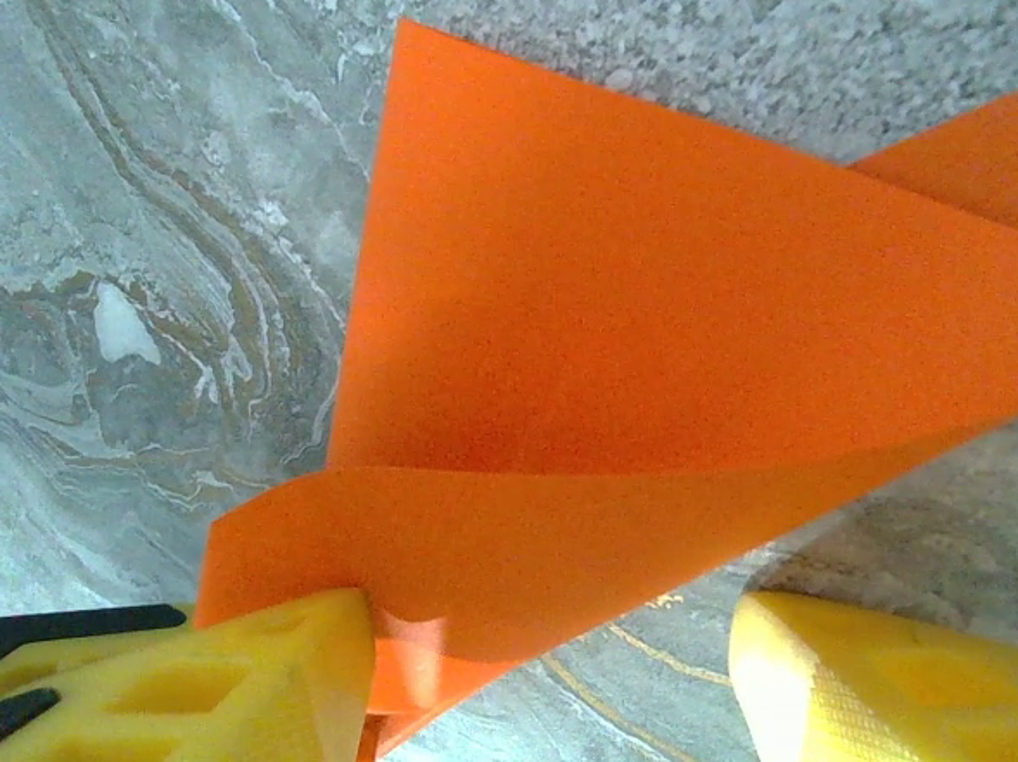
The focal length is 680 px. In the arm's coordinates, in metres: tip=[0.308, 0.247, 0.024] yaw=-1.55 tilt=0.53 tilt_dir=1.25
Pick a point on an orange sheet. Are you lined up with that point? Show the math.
Orange sheet: at (692, 344)
Where the gripper would land: (565, 614)
Gap right in the image ≈ 0.015 m
Gap up in the image ≈ 0.039 m
Image right, in the arm's axes = (cos(yaw), sin(yaw)) = (cos(-1.55), sin(-1.55)) = (0.021, -1.000)
Image up, in the arm's axes = (-sin(yaw), cos(yaw)) = (1.000, 0.021)
Move = gap right × image right + gap up × image up = 0.015 × (0.021, -1.000) + 0.039 × (1.000, 0.021) = (0.039, -0.014) m
New position = tip + move = (0.308, 0.247) + (0.039, -0.014) = (0.347, 0.233) m
Length of the move = √(0.039² + (-0.014)²) = 0.041 m
Lined up (within 0.02 m)? 0.041 ≥ 0.02, so no
